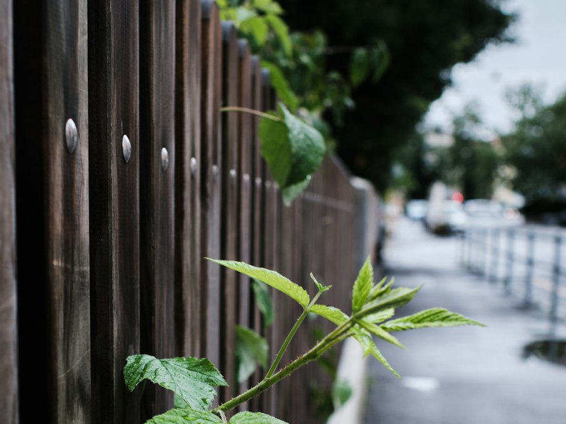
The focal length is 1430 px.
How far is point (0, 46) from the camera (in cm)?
89.9
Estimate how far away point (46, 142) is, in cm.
96.8
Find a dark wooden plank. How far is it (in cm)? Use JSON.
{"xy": [225, 345], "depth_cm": 170.6}
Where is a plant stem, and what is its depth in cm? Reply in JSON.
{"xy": [289, 368], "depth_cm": 116.0}
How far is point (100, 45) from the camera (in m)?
1.08
